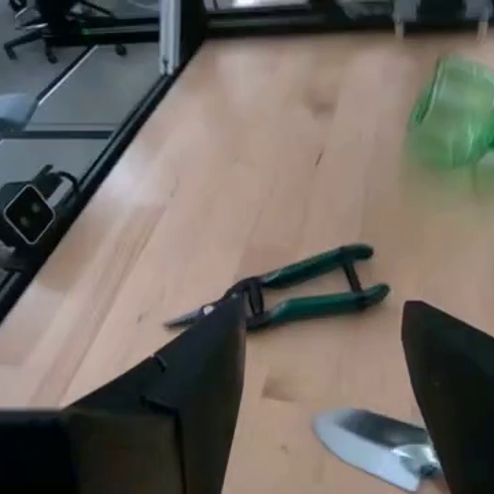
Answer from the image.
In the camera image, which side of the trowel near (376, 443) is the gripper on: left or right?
left
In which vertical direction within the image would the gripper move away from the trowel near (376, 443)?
up
